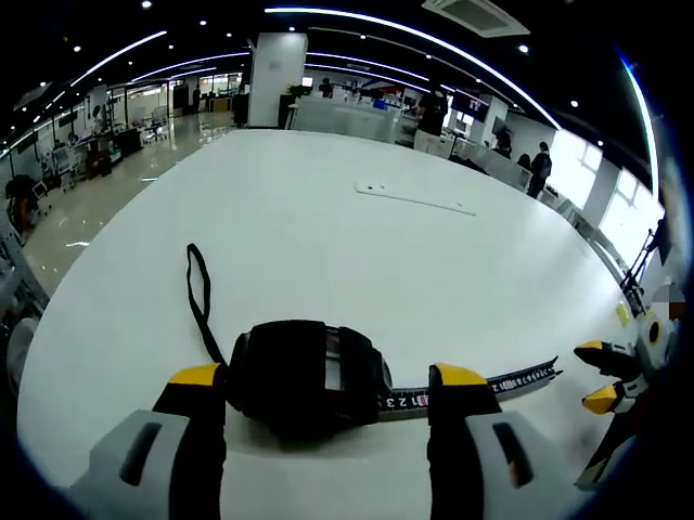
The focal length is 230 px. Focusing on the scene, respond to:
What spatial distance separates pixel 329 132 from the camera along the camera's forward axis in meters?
0.901

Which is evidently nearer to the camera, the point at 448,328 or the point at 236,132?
the point at 448,328

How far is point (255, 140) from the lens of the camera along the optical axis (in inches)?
25.36

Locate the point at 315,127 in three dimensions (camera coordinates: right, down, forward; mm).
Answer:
(-102, -612, 891)

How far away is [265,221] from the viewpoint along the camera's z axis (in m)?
0.295

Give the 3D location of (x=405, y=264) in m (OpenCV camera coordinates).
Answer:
(0.082, 0.001, 0.273)

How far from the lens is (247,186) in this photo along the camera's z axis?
36.9 cm

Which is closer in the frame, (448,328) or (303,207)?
(448,328)

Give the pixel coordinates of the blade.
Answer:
(524, 379)

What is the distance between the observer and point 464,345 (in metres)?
0.195

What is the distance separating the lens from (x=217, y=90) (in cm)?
375.6

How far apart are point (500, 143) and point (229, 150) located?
3448 mm

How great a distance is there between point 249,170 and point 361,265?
0.335 metres

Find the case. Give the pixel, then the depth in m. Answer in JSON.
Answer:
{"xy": [310, 363], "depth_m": 0.086}

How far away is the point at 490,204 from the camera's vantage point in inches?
22.37

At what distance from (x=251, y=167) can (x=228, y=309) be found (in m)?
0.369

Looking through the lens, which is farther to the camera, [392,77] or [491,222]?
[392,77]

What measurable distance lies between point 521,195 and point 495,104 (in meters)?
6.488

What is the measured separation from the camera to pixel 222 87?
3.734 m
